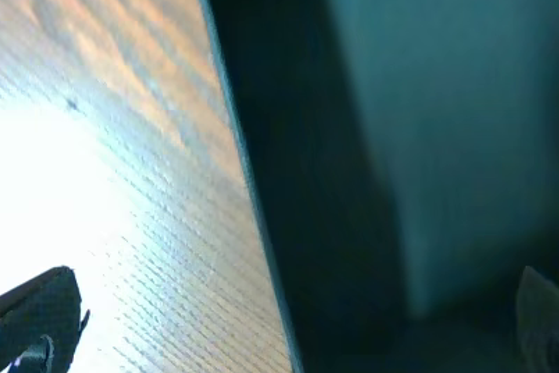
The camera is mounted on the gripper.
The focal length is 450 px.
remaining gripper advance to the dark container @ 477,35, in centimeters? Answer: 14.7 cm
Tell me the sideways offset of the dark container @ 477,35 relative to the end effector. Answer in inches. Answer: right: 3.5 in
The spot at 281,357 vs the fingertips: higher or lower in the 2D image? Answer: lower
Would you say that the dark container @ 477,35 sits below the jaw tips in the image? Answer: no
